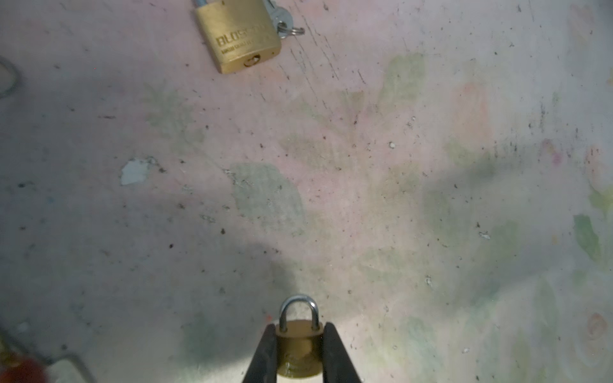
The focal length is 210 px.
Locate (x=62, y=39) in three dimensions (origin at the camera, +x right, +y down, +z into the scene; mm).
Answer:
(-105, -71, 96)

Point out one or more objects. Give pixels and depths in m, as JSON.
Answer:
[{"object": "small brass padlock", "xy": [299, 348], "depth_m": 0.078}]

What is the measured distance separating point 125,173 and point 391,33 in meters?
0.176

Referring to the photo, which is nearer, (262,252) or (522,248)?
(262,252)

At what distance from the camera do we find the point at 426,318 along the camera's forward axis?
14.5 centimetres

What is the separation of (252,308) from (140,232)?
0.213ft

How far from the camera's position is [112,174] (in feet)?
0.327

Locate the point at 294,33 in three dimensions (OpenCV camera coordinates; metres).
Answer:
(-0.002, -0.094, 0.123)

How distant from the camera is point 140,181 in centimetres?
10.3

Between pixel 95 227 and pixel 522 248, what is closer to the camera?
pixel 95 227

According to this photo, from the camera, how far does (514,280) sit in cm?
16.9

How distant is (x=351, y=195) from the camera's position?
5.19 inches

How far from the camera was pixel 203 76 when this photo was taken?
0.111 meters

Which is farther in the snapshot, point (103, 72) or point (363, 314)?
point (363, 314)

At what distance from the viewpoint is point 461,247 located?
0.155m

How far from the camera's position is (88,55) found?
98mm

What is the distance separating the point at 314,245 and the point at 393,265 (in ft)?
0.183

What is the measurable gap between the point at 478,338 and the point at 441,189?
107 millimetres
